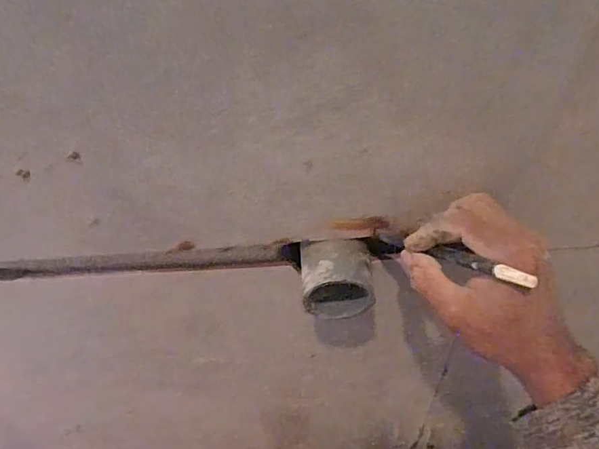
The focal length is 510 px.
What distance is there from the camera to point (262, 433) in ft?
2.202

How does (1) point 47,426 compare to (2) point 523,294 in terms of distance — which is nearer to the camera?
(2) point 523,294

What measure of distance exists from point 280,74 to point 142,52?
75 millimetres

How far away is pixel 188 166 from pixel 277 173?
0.058 meters

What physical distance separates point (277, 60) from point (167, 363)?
0.372 metres

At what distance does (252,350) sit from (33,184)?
0.274m

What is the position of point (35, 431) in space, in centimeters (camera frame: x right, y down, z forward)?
(-33.7, 26.4, 64.9)

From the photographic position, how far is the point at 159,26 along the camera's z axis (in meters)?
0.259

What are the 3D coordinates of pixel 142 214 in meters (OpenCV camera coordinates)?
(-0.113, -0.007, 0.364)

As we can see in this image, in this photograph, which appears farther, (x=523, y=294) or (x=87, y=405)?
(x=87, y=405)

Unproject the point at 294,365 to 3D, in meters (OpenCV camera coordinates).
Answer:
(-0.006, 0.154, 0.554)

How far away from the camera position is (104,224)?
1.219 ft

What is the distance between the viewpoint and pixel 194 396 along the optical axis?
59.2 cm

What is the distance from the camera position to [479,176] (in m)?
0.362

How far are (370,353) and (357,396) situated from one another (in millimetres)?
103

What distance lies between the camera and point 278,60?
0.277m

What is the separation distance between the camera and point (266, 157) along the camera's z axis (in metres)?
0.329

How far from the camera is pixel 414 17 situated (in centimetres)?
27.1

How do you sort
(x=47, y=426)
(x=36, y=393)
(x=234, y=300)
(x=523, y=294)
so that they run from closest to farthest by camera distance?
(x=523, y=294) → (x=234, y=300) → (x=36, y=393) → (x=47, y=426)

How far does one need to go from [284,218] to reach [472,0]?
0.618 ft

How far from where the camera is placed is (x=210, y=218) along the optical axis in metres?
0.372

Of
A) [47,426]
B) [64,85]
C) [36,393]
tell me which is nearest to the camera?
[64,85]

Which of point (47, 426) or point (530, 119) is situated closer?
point (530, 119)
